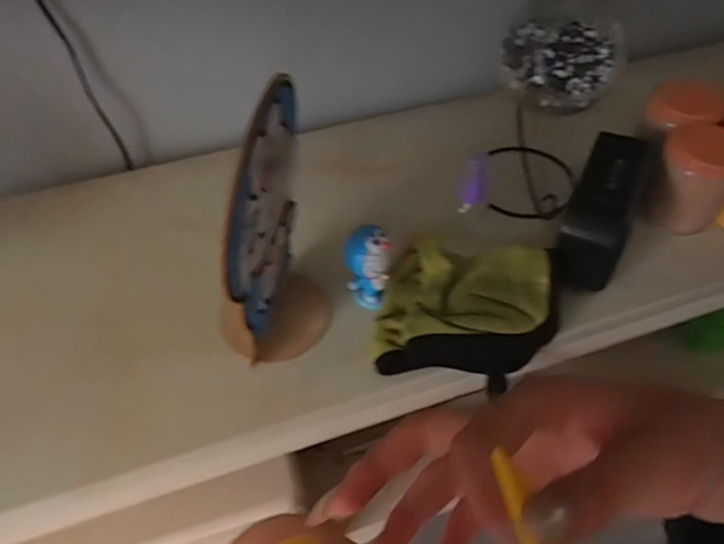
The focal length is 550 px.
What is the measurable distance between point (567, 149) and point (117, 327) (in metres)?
0.439

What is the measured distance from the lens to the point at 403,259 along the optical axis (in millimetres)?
458

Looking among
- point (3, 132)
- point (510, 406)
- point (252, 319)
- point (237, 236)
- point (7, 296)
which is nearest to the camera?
point (510, 406)

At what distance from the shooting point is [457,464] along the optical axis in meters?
0.186

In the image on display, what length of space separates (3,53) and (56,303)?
0.232 m

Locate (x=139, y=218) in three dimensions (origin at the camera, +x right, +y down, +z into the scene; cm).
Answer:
(-20.5, -5.0, 50.7)

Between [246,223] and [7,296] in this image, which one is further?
[7,296]

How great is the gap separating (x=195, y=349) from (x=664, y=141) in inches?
17.05

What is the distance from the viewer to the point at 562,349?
17.60 inches

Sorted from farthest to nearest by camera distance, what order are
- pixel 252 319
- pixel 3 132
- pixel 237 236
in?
pixel 3 132
pixel 252 319
pixel 237 236

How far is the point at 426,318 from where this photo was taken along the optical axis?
15.50 inches

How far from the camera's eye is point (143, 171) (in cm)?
54.9

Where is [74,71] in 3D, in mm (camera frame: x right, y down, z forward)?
(-262, -182, 500)

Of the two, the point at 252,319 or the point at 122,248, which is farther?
the point at 122,248

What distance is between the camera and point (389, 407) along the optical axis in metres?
0.423

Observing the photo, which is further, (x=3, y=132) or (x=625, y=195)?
(x=3, y=132)

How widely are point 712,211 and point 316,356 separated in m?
0.372

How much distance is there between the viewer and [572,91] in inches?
16.55

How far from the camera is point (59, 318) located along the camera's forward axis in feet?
1.512

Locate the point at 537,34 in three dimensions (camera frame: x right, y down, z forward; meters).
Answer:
(0.142, -0.192, 0.440)

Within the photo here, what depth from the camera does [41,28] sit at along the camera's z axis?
475mm

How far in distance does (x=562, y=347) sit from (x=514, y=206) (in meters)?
0.142

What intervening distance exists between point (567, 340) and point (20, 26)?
535 millimetres
